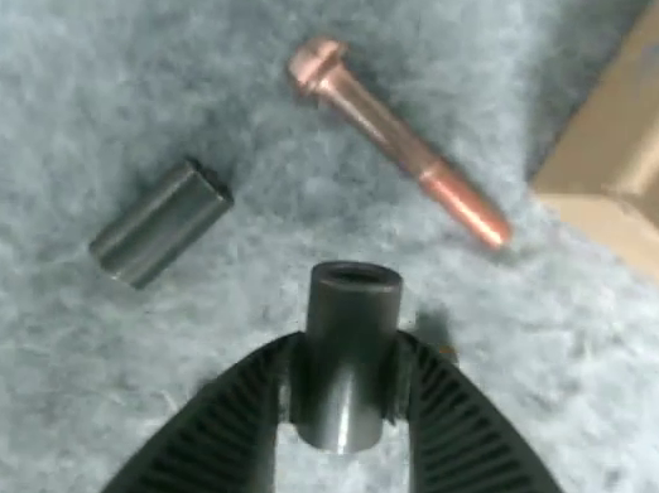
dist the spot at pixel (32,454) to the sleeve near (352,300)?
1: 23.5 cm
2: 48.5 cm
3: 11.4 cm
3
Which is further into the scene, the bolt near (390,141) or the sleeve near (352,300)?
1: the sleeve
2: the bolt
2
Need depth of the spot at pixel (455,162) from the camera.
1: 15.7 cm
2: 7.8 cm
1
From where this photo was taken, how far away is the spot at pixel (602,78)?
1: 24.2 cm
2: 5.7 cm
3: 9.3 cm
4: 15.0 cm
4
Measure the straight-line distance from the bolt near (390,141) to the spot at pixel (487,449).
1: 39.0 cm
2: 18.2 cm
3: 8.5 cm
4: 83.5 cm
3
